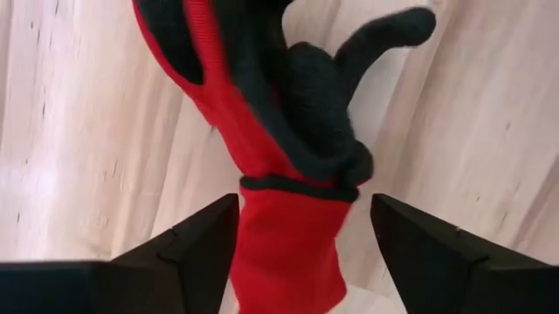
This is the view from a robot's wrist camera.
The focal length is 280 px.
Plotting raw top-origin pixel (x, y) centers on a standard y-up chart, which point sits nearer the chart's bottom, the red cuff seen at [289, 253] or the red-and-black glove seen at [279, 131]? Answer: the red-and-black glove
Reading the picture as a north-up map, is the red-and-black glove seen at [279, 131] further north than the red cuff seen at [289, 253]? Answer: yes
